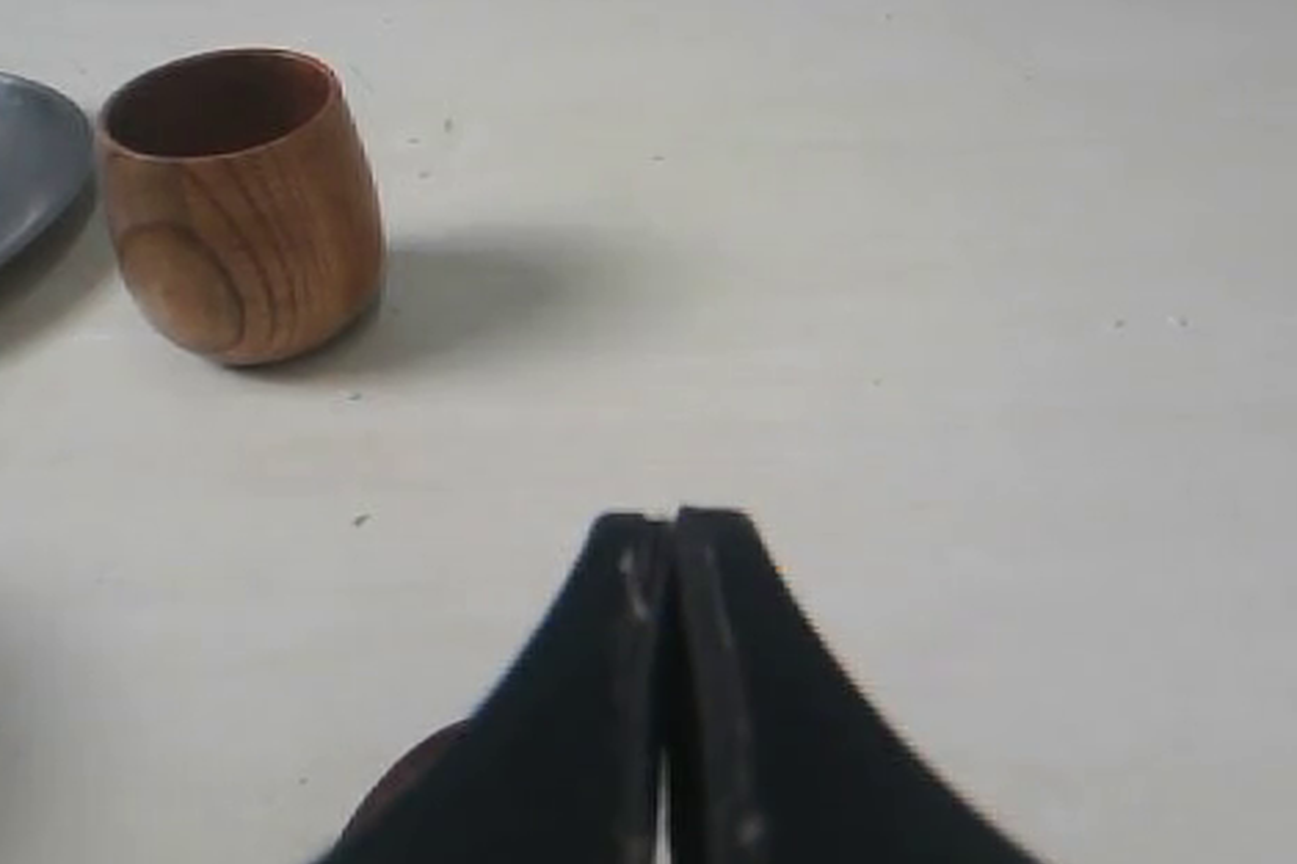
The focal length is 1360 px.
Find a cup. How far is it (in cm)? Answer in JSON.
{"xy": [235, 183], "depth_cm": 35.9}
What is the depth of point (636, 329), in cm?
41.6
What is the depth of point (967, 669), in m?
0.31
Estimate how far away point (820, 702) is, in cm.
8.5
